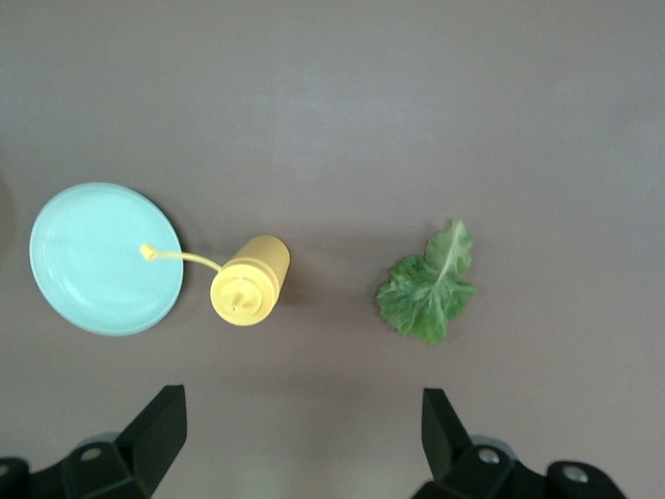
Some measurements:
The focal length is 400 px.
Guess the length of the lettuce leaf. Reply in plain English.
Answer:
Taking its longest dimension, the lettuce leaf measures about 158 mm.
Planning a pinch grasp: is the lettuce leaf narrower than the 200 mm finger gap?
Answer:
yes
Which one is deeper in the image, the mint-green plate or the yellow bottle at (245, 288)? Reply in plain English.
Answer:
For the yellow bottle at (245, 288) versus the mint-green plate, the deeper object is the mint-green plate.
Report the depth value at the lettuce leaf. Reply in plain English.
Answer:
From the viewpoint of this photo, the lettuce leaf is 529 mm away.
